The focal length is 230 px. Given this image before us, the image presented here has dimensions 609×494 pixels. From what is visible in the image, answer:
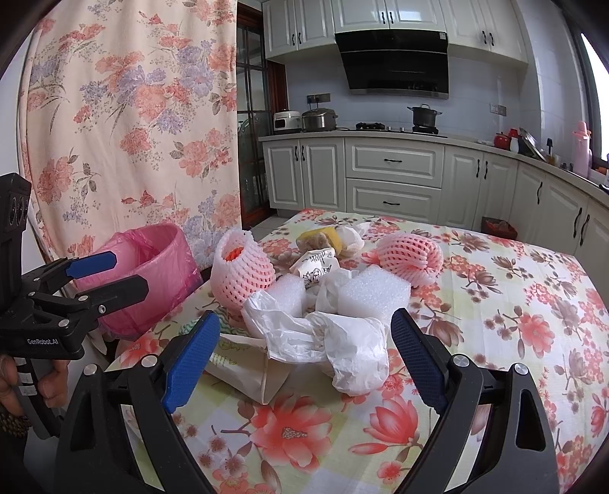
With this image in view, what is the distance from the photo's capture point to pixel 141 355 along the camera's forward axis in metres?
0.235

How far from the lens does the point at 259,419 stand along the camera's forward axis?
0.576 ft

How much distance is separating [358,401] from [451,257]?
0.314 m

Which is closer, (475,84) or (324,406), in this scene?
(324,406)

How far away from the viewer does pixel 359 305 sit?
0.236 m

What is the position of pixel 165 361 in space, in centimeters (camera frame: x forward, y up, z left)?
(7.0, -4.2, 5.3)

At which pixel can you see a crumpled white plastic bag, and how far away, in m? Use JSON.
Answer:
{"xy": [327, 341], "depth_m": 0.191}

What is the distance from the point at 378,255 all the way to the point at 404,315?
0.814 ft

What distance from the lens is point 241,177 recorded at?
2117mm

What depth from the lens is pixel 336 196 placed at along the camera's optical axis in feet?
6.080

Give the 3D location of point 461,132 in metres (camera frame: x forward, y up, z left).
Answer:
(1.506, 1.026, -1.338)

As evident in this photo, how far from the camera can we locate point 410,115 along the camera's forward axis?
166.0 centimetres

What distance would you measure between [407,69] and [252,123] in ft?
5.032

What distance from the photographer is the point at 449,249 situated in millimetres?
397

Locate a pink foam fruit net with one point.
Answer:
[239,273]

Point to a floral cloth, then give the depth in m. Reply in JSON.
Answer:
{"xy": [495, 304], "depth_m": 0.255}

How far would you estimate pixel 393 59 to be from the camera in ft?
4.340

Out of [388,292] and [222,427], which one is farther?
[388,292]

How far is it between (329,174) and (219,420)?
181.0 centimetres

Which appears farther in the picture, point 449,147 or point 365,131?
point 365,131
